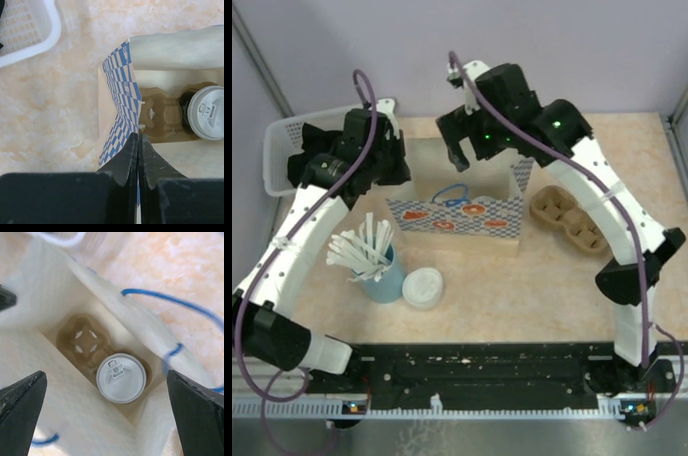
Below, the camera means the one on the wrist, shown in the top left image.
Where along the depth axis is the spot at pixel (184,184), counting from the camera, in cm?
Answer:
3.1 centimetres
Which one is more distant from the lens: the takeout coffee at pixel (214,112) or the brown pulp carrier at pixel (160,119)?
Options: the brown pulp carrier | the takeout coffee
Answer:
the brown pulp carrier
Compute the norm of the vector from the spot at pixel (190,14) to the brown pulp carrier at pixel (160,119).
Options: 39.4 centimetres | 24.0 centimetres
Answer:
24.0 centimetres
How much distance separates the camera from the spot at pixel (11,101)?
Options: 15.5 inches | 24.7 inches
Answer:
15.5 inches
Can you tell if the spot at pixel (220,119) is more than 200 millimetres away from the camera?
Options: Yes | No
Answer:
Yes
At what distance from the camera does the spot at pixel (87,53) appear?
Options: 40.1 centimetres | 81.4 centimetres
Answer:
40.1 centimetres
